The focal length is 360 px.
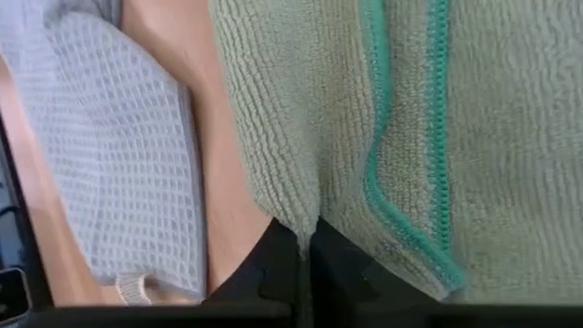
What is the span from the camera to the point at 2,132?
328mm

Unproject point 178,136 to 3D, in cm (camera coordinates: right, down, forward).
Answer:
(-5.7, -1.4, 17.7)

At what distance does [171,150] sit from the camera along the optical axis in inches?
7.19

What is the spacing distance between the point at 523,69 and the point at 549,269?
55mm

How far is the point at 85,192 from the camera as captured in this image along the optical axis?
22.9 cm

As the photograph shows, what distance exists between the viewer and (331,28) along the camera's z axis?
0.124 meters

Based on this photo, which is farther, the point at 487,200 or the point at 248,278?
the point at 487,200

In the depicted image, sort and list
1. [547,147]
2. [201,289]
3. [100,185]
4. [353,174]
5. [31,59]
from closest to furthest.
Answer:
1. [547,147]
2. [353,174]
3. [201,289]
4. [100,185]
5. [31,59]

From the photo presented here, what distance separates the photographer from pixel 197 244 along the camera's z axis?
179 millimetres

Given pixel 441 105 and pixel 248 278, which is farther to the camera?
pixel 441 105

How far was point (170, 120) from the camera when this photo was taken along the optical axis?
0.582 ft

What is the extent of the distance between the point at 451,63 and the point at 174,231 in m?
0.151

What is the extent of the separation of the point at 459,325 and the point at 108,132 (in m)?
0.218

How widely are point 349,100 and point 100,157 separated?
0.173m

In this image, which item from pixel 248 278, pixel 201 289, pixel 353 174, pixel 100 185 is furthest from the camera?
pixel 100 185

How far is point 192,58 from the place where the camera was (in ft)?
0.579

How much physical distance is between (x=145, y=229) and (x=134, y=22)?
0.393ft

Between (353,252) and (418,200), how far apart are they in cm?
4.6

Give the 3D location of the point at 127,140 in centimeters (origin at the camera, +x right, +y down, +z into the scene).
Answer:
(-9.6, -1.4, 20.3)

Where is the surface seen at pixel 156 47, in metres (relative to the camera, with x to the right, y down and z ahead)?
(-0.074, -0.064, 0.191)

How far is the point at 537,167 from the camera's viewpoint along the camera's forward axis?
0.331 ft

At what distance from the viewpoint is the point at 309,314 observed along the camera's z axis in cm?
9.1
